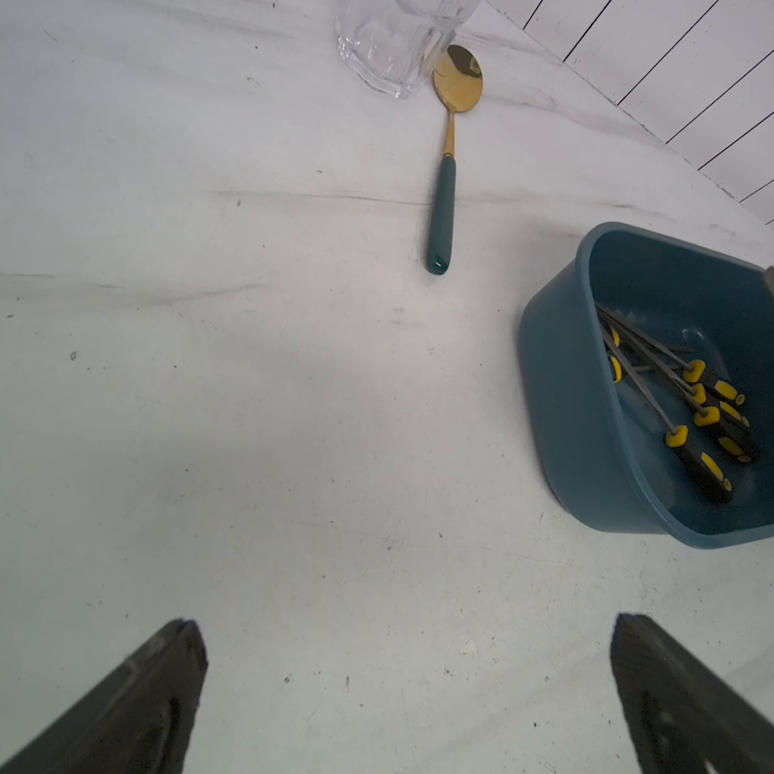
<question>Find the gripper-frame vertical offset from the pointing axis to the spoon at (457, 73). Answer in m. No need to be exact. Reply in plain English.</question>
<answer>In the gripper's own frame, the vertical correction needed to align with the spoon at (457, 73) is 0.13 metres up.</answer>
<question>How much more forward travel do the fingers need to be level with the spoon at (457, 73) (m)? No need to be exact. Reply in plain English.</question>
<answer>To be level with the spoon at (457, 73), the gripper must still advance 0.30 metres.</answer>
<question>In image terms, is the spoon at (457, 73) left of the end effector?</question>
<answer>No.</answer>
